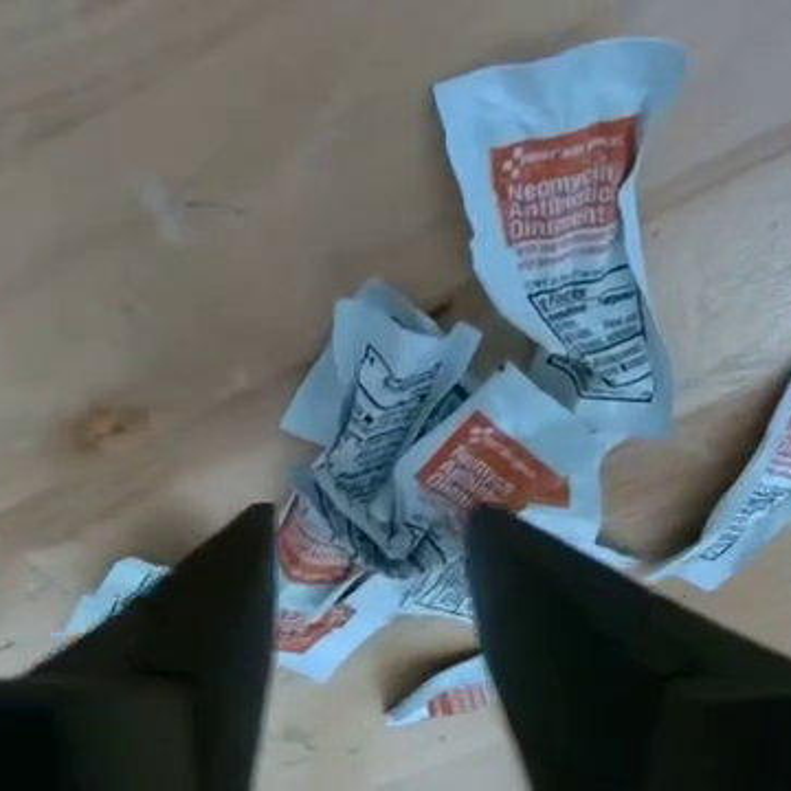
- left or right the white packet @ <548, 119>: right
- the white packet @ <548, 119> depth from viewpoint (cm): 9
